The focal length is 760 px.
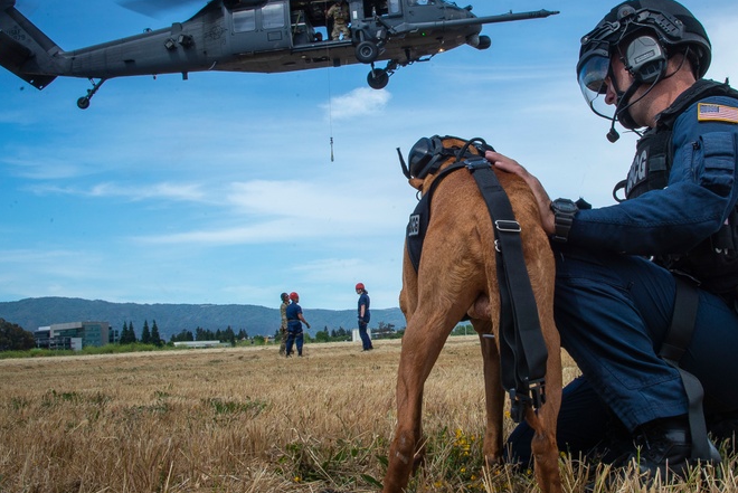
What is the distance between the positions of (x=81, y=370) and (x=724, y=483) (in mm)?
16138

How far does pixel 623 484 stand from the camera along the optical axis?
2483 mm

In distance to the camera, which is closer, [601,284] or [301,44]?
[601,284]

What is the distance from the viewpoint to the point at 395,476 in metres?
2.53

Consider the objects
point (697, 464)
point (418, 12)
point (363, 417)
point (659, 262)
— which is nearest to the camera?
point (697, 464)

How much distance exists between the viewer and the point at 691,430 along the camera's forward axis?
9.42 feet

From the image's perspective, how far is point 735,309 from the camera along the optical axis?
3.27 m

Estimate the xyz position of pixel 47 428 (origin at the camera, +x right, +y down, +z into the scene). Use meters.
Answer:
(-2.07, 1.17, 5.25)

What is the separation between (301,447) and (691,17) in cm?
283

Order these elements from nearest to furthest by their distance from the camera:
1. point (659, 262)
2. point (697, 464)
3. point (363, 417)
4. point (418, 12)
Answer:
point (697, 464) < point (659, 262) < point (363, 417) < point (418, 12)

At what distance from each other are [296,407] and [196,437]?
1.43m

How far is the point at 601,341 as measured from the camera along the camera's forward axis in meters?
3.04

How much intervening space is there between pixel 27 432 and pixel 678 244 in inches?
162

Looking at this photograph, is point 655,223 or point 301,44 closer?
point 655,223

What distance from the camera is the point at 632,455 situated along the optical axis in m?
3.06

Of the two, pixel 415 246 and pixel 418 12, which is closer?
pixel 415 246

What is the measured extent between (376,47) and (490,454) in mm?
18447

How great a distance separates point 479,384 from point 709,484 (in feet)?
15.3

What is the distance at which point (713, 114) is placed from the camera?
2.99 m

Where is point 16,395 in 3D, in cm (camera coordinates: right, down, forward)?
(-392, 165, 907)

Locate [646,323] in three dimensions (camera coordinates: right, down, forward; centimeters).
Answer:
(119, 33, 317)

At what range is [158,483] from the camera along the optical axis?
136 inches

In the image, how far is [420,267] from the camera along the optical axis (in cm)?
275
